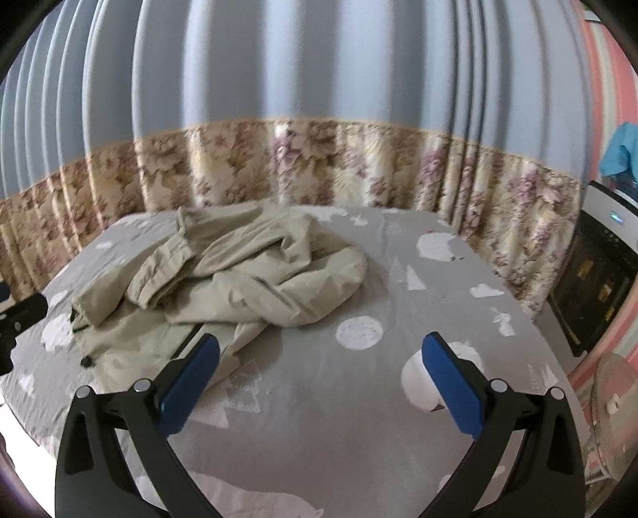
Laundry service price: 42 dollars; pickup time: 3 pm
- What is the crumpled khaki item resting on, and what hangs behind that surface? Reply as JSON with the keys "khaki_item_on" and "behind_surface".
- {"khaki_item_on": "grey patterned sheet", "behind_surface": "blue curtain with a floral border"}
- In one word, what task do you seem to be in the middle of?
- Folding
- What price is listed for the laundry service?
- 42 dollars
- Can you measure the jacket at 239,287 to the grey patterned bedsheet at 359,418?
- ~19.3 centimeters
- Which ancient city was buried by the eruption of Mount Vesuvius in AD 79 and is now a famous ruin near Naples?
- Pompeii
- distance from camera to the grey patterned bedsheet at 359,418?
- ~20.2 centimeters
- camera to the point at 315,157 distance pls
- ~68.5 centimeters
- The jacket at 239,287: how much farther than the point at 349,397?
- ~5.0 centimeters
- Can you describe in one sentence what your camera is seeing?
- A crumpled khaki garment lies on a grey patterned sheet in front of a blue curtain with a floral border, with my two blue-tipped grippers in the foreground.
